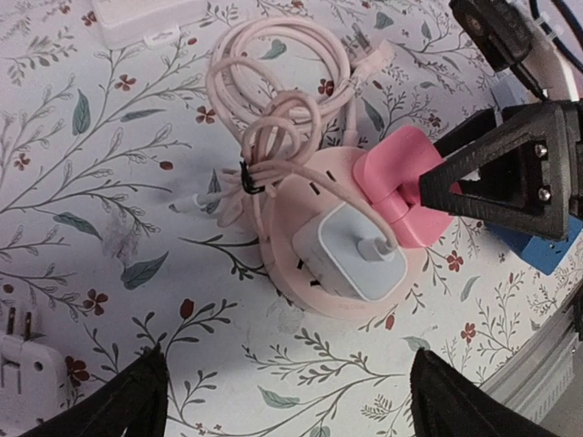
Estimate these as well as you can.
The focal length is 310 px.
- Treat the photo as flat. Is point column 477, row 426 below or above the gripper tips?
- In the photo, point column 477, row 426 is below the gripper tips.
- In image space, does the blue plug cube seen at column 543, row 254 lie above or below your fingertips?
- The blue plug cube seen at column 543, row 254 appears above the fingertips in the picture.
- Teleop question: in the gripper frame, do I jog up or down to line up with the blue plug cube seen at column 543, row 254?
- Go down.
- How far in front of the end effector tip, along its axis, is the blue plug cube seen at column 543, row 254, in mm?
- 95 mm from the fingertips.
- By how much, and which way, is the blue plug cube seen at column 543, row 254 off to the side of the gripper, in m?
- 0.202 m right, roughly.
